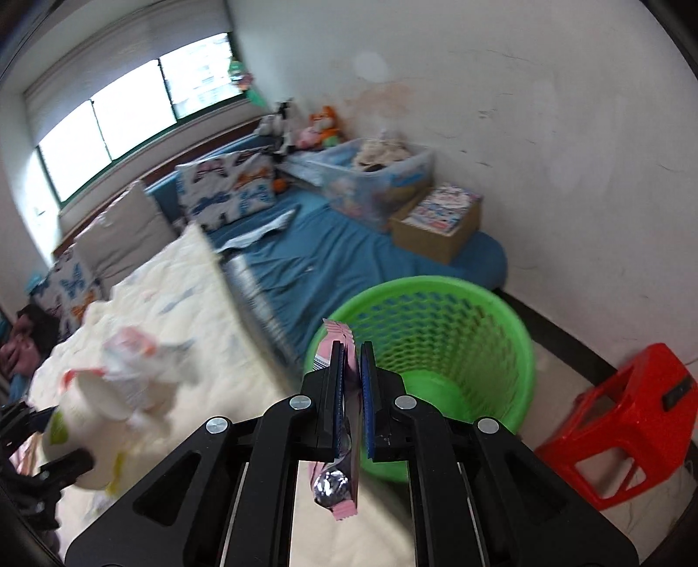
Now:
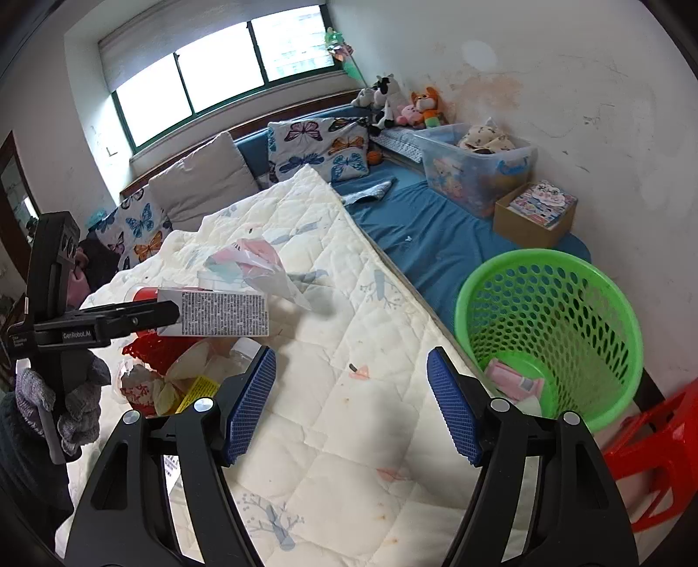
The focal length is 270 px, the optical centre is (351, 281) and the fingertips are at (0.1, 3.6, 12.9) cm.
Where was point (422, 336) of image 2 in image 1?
[263, 396]
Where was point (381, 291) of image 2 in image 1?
[234, 356]
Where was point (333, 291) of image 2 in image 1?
[201, 358]
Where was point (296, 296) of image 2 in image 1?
[166, 372]
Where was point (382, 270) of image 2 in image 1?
[236, 334]
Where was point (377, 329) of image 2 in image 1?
[228, 393]
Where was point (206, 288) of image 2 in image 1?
[103, 370]
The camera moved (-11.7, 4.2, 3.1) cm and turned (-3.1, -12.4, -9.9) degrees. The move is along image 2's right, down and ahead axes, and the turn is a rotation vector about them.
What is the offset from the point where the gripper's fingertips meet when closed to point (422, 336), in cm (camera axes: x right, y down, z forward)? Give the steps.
Same point in image 1: (263, 396)
Lens distortion: too large to triangulate
Estimated depth ≈ 23.7 cm
Right of the camera ≈ 6.5 cm
Down from the camera ≈ 5.0 cm
Offset = (right, down, depth) - fingertips = (6.5, 5.0, 23.7) - (0.1, 3.6, 12.9) = (6.4, 1.4, 10.8) cm
Between the fingers? no
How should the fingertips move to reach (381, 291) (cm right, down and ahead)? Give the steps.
Same point in image 1: (234, 356)
Lens distortion: too large to triangulate
Estimated depth ≈ 28.6 cm
Right of the camera = (x - centre x) * depth / focal length = (381 - 351) * 28.6 / 270 = 3.2 cm
Down from the camera = (y - centre y) * depth / focal length = (291 - 281) * 28.6 / 270 = 1.1 cm
Offset = (right, down, depth) - fingertips = (3.2, 1.1, 28.6) - (0.1, 3.6, 12.9) = (3.1, -2.5, 15.7) cm
Between the fingers? no
